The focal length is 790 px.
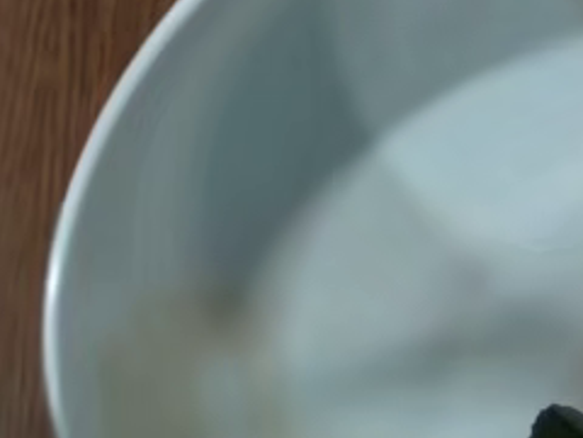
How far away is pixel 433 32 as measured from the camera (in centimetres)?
11.8

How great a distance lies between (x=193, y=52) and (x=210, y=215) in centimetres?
2.7

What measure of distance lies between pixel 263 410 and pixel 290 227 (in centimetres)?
3.4

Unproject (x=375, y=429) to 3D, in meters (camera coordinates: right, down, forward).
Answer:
(0.014, 0.038, 0.147)

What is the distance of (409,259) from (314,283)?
1.6 cm

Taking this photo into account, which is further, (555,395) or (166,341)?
(555,395)

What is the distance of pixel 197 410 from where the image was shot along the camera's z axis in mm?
134

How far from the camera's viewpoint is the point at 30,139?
0.393 ft

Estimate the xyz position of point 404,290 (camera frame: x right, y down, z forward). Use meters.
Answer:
(0.018, 0.012, 0.137)

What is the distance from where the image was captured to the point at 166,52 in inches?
4.29

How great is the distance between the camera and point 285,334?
137 millimetres

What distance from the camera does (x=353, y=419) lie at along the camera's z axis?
0.478ft

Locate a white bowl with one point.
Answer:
(545,222)

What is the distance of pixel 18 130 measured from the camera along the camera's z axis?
0.12 m

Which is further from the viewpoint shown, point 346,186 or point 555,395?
point 555,395

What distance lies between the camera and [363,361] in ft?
0.46

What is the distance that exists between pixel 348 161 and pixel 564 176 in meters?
0.03
